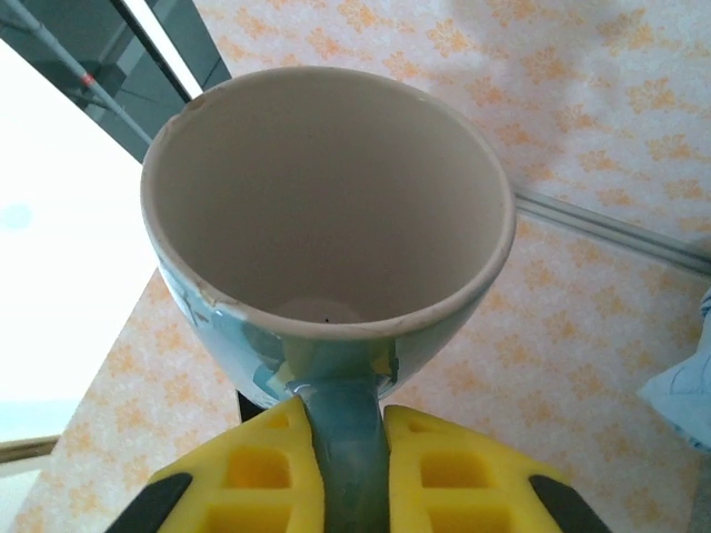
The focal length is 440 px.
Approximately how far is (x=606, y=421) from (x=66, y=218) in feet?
6.548

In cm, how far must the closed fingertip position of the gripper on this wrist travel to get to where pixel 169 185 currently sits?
6.8

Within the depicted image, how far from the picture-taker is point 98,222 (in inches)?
75.24

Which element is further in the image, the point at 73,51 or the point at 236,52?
the point at 73,51

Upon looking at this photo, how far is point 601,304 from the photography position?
734 mm

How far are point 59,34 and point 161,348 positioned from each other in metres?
2.063

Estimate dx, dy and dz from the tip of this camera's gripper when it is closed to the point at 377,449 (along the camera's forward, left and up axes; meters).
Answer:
(-0.022, -0.002, 0.004)

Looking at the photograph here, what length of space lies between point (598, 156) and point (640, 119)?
90 mm

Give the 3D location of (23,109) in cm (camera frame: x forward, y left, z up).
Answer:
(159.3, 124.4, 56.9)

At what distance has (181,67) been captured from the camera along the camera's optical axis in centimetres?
222.2

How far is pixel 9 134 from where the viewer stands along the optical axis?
1565 mm

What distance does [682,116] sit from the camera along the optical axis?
50.2cm

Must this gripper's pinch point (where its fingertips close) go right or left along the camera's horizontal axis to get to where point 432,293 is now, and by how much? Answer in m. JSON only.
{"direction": "right", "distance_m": 0.022}

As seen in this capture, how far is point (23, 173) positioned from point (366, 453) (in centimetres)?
203.9

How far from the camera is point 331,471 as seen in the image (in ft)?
0.216

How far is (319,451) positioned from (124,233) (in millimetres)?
2267

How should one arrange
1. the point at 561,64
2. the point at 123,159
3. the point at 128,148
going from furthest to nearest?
the point at 128,148 → the point at 123,159 → the point at 561,64

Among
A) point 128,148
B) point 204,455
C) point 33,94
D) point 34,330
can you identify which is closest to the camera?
point 204,455

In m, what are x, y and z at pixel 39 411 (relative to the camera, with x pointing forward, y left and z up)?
(1.839, 1.371, -0.636)

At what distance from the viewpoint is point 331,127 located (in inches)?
4.91

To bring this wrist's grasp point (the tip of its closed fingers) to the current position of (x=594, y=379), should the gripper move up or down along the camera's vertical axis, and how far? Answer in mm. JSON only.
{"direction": "down", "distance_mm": 154}

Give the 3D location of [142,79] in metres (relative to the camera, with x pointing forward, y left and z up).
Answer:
(2.464, 1.243, 1.051)

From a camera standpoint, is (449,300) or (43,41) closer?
(449,300)

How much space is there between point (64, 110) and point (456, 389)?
1866 mm

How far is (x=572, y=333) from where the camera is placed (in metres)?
0.724

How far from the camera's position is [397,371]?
8.9 centimetres

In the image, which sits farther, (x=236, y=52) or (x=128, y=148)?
(x=128, y=148)
